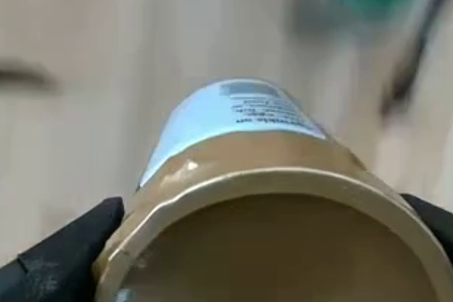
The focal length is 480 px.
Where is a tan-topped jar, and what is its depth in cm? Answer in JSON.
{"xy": [281, 290], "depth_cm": 8.2}
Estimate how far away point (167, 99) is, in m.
0.320
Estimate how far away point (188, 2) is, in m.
0.313
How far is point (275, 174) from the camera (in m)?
0.073
